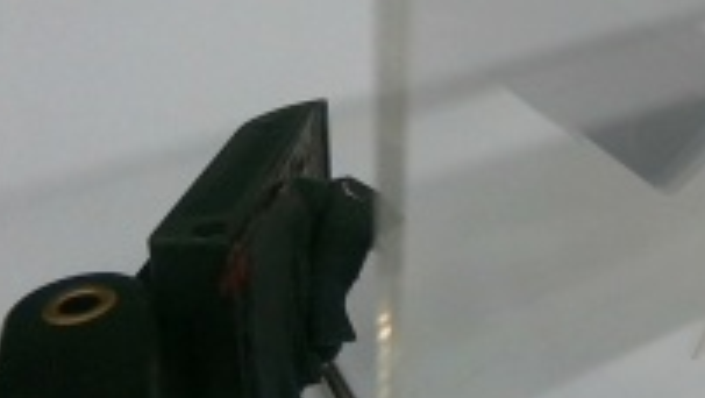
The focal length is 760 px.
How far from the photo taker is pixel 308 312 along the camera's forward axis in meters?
0.090

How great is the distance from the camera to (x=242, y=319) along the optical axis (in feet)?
0.244

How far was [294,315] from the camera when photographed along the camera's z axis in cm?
8.6

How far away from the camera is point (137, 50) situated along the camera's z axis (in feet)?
0.909

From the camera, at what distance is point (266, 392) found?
0.262 ft

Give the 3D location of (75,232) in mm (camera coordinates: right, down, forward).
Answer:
(-77, 9, 230)

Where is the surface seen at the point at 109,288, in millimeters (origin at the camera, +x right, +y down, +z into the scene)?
(-21, 8, 73)

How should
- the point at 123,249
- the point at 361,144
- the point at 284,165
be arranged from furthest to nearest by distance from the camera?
the point at 361,144 > the point at 123,249 > the point at 284,165

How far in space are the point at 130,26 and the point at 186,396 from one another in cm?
23.1

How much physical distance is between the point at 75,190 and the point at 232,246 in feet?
0.592

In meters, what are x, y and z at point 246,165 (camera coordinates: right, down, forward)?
(-0.012, -0.004, 0.088)

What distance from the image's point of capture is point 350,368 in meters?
0.205

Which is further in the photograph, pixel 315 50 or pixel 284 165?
pixel 315 50

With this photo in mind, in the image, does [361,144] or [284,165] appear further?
[361,144]

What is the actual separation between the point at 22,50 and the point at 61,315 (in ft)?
0.748

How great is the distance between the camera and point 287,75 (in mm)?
273

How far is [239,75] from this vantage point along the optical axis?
0.272 meters

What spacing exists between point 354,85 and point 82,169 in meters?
0.091

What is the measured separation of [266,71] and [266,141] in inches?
7.31

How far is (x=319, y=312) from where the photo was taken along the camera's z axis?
0.091 meters

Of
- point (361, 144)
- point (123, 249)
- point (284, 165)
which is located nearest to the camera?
point (284, 165)

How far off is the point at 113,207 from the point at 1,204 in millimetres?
30
